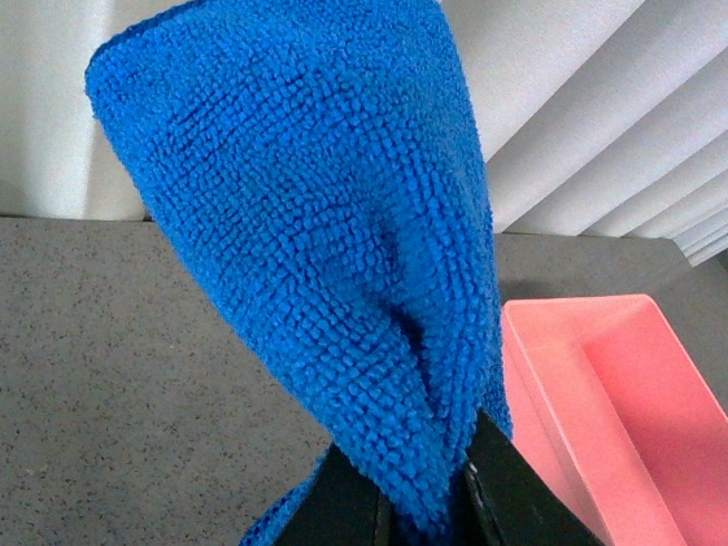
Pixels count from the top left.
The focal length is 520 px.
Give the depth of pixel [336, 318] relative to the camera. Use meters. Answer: About 0.078 meters.
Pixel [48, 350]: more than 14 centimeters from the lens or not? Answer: Yes.
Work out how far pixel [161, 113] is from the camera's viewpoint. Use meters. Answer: About 0.097 meters.
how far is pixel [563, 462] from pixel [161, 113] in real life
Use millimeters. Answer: About 391 millimeters.
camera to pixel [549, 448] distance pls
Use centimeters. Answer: About 40.3 centimeters.
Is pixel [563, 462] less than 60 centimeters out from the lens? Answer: Yes.
